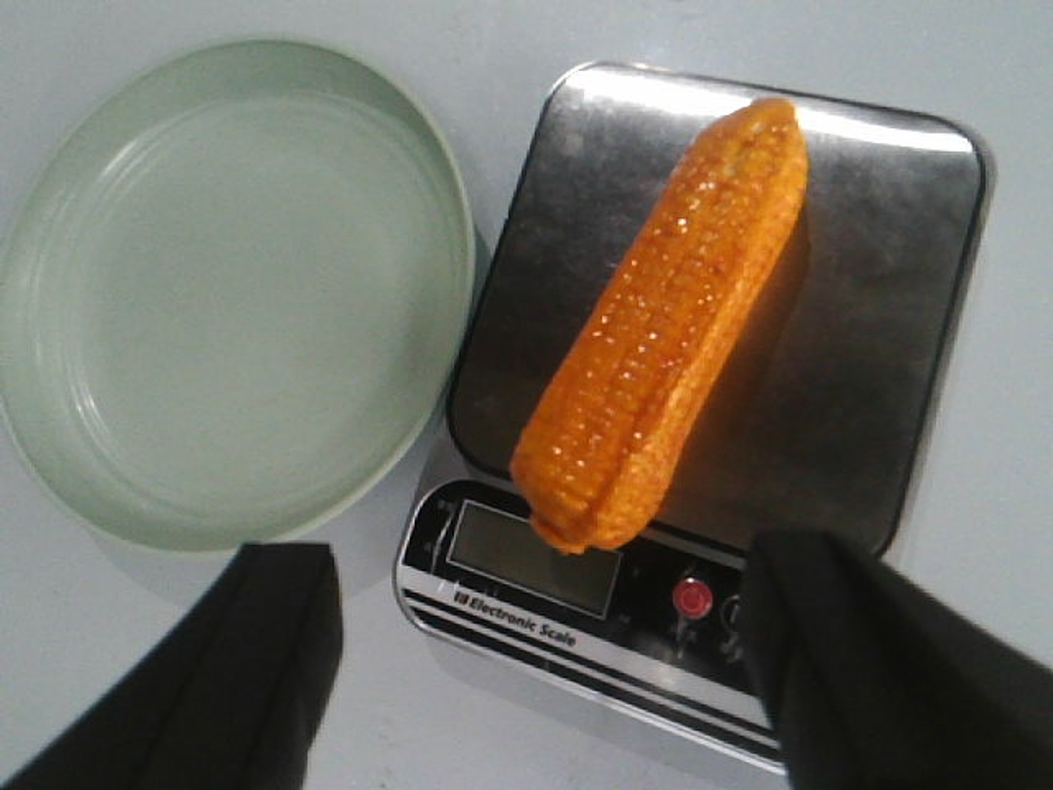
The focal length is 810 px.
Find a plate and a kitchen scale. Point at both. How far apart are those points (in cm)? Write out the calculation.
Plate: pixel (239, 255), depth ~ 32.1 cm
Kitchen scale: pixel (810, 432), depth ~ 23.4 cm
Gap in the image plane ~ 20.5 cm
Depth gap = 32.1 - 23.4 = 8.7 cm
Total distance = sqrt(gap in the image plane**2 + depth gap**2) = sqrt(20.5**2 + 8.7**2) = 22.3 cm
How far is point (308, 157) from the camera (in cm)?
32.1
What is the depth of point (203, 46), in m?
0.319
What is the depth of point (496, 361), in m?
0.258
